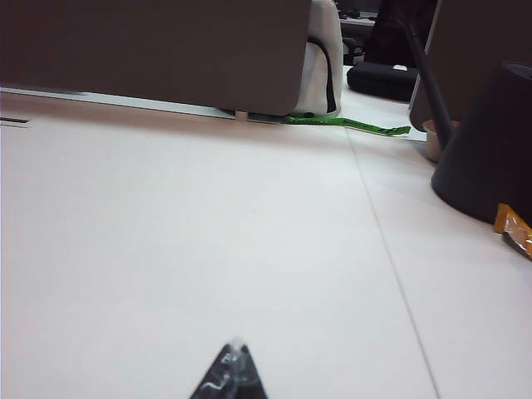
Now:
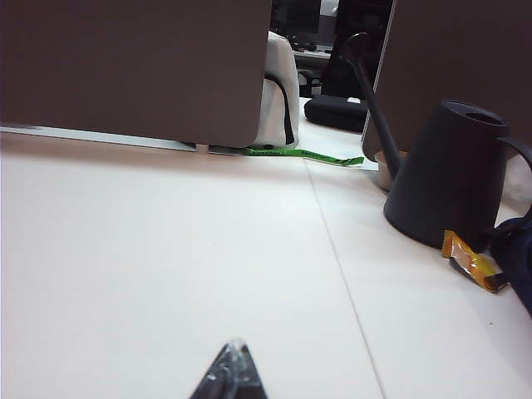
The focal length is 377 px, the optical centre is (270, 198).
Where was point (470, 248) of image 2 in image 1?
[525, 222]
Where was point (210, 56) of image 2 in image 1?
[252, 18]
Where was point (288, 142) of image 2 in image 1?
[329, 110]
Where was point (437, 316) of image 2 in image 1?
[488, 292]
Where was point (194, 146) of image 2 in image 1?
[234, 114]
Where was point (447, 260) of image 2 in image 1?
[500, 235]
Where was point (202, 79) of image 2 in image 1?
[243, 43]
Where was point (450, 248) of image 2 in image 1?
[503, 222]
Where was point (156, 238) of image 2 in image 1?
[197, 203]
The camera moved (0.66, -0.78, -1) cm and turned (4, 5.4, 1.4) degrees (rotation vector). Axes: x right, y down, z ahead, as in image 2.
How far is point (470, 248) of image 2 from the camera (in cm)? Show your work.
Same point in image 1: (525, 222)
Lens distortion: small
Without the rotation = (525, 222) rotated by (-4, -5.4, -1.4) degrees = (478, 241)
Disparity in x = 478 − 470 = 8 px, too small to triangulate
Depth by eye ≈ 46.8 cm
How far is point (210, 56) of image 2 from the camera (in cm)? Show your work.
Same point in image 1: (252, 18)
Lens distortion: small
Without the rotation = (252, 18) rotated by (-4, -5.4, -1.4) degrees = (213, 49)
Disparity in y = 49 − 56 = -7 px, too small to triangulate
Depth by eye ≈ 62.5 cm
